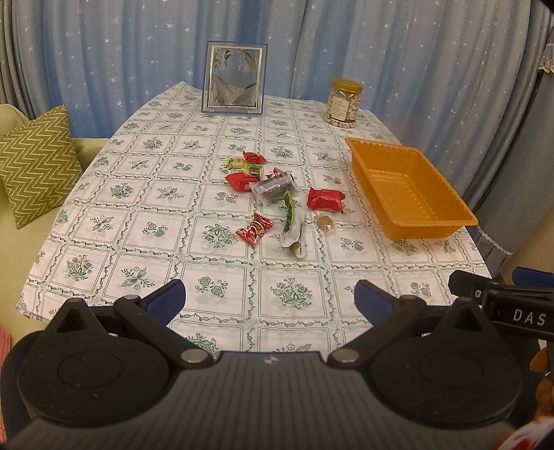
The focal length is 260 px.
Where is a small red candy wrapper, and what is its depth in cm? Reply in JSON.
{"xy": [320, 199], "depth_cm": 42.6}
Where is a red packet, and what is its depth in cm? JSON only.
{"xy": [252, 158], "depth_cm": 51.4}
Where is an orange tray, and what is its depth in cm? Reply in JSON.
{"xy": [414, 204], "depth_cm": 49.6}
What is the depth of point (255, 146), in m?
0.569
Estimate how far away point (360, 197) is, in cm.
48.1
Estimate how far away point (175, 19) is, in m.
0.687
